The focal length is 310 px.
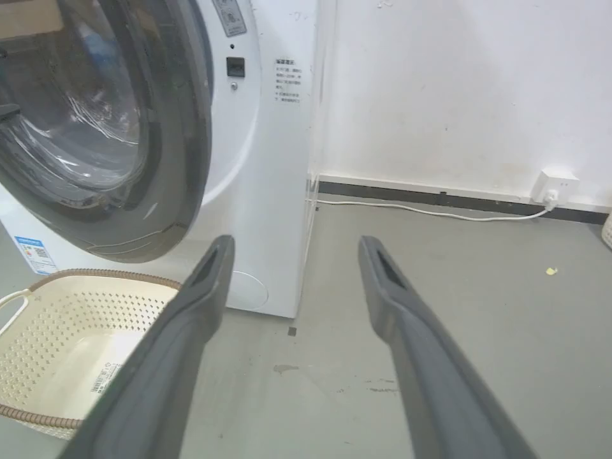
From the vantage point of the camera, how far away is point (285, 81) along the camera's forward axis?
1.161ft

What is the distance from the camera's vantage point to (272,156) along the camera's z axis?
0.41 meters

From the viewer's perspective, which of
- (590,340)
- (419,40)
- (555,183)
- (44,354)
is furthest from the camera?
(555,183)

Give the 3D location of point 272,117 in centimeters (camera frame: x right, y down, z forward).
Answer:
(-4.1, -13.8, 38.0)

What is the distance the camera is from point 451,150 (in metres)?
0.92

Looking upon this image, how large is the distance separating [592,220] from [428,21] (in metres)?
0.81

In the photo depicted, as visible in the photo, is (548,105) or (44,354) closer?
(44,354)

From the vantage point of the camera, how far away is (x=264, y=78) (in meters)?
0.35

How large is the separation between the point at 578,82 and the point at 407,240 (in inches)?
22.50

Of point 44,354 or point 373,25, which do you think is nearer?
point 44,354

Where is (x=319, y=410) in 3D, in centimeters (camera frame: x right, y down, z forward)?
(2.1, 30.3, 52.2)

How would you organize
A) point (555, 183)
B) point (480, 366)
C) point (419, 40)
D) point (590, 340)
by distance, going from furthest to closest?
point (555, 183) → point (419, 40) → point (590, 340) → point (480, 366)

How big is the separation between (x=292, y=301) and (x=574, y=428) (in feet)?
1.71

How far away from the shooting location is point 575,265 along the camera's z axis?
0.84m

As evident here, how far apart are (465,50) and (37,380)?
1129 mm

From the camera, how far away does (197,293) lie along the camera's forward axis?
0.273 ft

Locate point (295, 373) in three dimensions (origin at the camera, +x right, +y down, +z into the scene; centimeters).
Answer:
(-2.0, 26.3, 57.0)

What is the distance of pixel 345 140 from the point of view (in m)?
0.94

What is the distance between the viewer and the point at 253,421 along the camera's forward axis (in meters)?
0.50

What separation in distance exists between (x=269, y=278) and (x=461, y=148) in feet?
2.29

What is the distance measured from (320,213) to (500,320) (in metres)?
0.53

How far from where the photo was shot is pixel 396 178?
0.99 meters

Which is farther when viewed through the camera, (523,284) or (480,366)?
(523,284)
